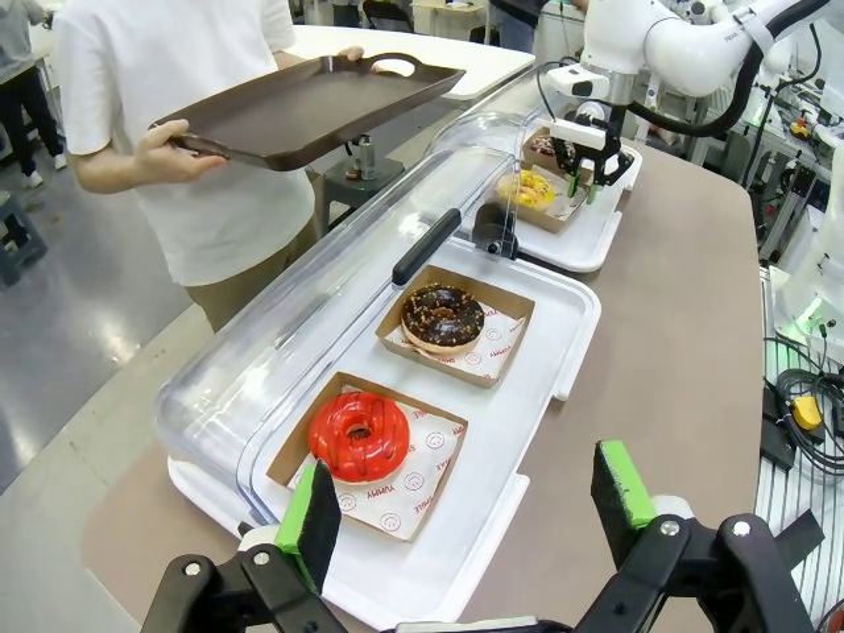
To shove the dark serving tray at <282, 119> toward the middle of the image, which side of it do you press on, right or left? Answer: Left.
Is the left half of the image free of the part of the dark serving tray at <282, 119>? Answer: No.
